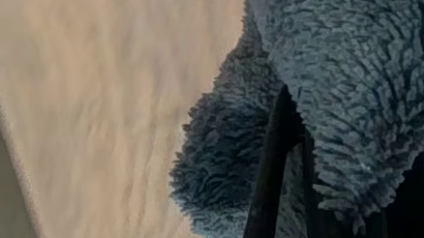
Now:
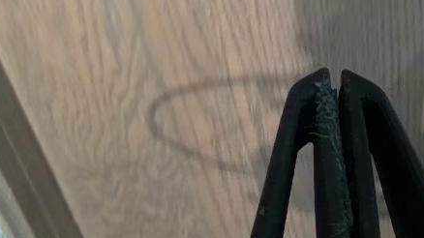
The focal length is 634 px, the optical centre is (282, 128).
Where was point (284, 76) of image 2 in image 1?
out of view
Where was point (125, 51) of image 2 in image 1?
[165, 206]
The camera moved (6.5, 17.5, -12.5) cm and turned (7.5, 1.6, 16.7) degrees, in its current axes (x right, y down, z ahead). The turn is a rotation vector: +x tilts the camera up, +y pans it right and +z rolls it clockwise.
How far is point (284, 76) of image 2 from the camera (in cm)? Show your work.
In image 1: out of view, so can't triangulate
Estimated depth ≈ 50.0 cm
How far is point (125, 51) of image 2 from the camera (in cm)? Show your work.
In image 1: (165, 206)
Lens distortion: small
Corrected for the turn = (165, 206) rotated by (-7.5, -1.6, -16.7) degrees = (184, 326)
Shift in y = 326 - 51 = 275 px
Pixels from centre = 326 - 128 = 198 px
Depth = (focal length · move down - pixels from centre · move ahead) / shift = (634 · 17.5 - 198 · (-12.5)) / 275 = (11095 - (-2475)) / 275 = 13570 / 275 = 49.3 cm
